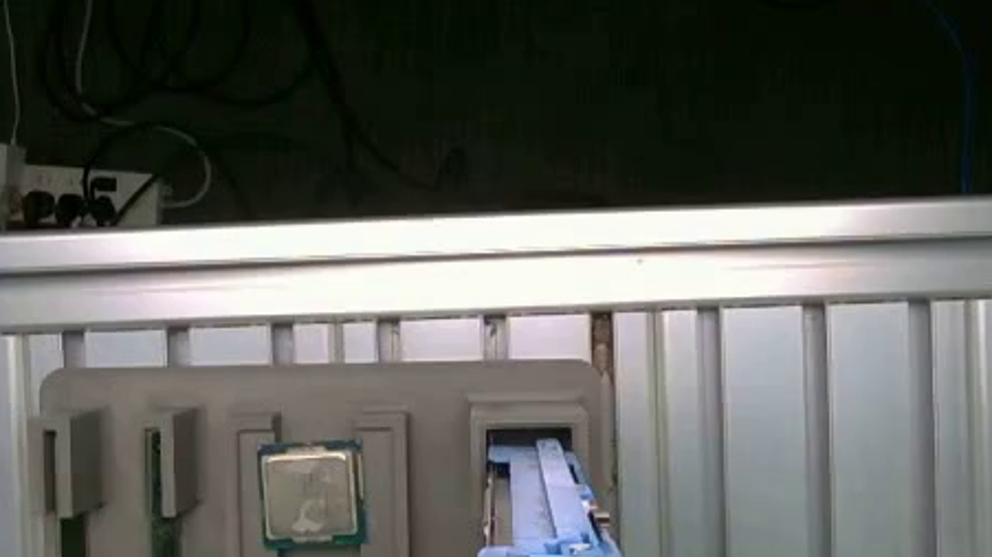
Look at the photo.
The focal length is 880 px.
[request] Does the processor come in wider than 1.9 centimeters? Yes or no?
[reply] Yes.
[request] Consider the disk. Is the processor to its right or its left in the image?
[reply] Left.
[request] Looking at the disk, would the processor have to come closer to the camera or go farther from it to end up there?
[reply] Closer.
